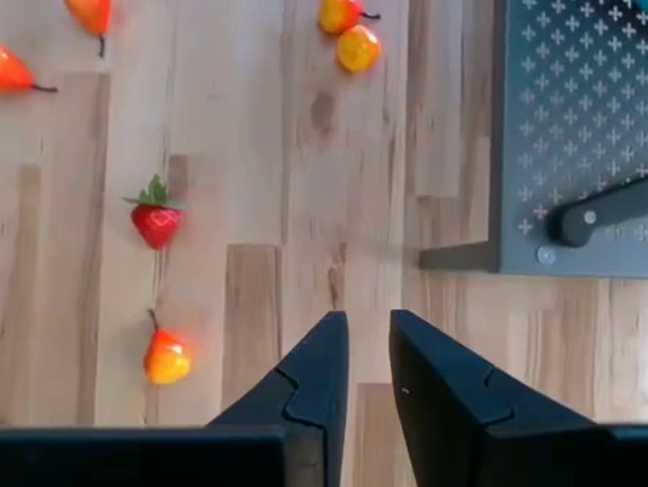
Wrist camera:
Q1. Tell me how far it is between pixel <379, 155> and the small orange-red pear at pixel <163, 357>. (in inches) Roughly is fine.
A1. 8

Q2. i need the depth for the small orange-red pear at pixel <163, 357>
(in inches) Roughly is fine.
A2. 12

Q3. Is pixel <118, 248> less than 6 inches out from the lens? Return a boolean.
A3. false

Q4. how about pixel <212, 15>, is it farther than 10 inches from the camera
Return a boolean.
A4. true

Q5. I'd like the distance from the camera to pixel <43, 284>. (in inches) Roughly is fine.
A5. 13

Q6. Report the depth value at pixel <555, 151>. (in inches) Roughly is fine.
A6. 9

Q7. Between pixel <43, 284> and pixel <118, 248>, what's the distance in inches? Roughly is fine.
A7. 2

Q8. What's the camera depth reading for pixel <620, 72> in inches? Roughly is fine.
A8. 9

